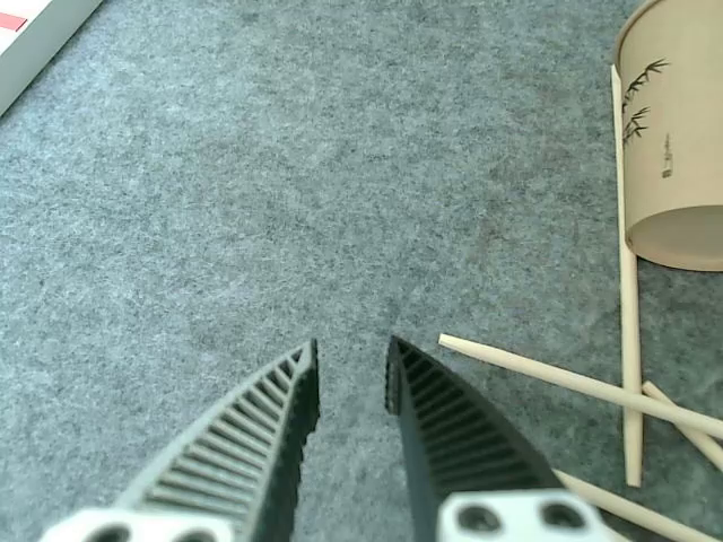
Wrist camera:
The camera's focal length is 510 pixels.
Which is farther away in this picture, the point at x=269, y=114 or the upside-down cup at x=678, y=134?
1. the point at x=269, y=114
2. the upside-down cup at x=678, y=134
1
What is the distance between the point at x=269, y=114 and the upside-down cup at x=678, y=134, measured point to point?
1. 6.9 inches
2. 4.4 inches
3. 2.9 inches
1
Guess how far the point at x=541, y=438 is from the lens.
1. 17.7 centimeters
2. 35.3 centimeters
1
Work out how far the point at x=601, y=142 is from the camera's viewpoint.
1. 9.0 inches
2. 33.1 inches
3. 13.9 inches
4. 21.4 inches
1
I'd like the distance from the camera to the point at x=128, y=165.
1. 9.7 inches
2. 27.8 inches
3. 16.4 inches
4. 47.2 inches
1
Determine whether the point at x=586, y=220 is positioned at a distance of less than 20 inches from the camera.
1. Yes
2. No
1
